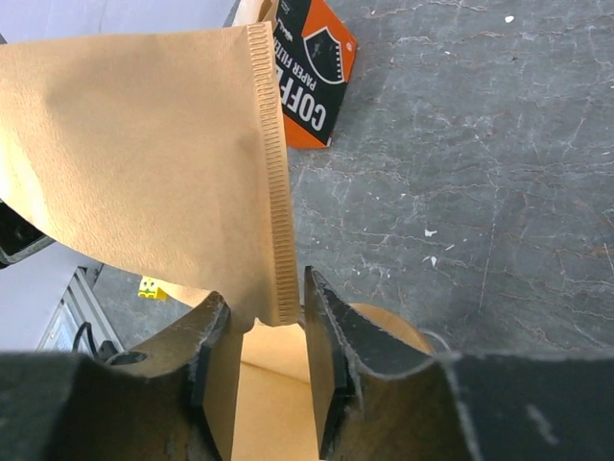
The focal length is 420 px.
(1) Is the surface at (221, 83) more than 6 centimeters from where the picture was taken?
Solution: Yes.
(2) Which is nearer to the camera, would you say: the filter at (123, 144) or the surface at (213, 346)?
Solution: surface at (213, 346)
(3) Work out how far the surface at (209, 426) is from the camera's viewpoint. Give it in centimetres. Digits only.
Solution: 7.2
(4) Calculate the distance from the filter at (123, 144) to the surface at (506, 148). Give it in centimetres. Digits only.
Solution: 31.3
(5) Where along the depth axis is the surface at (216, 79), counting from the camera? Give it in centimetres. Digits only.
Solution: 14.2
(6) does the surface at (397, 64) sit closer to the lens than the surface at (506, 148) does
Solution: No.
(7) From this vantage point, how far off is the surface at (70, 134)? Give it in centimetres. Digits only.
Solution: 12.9
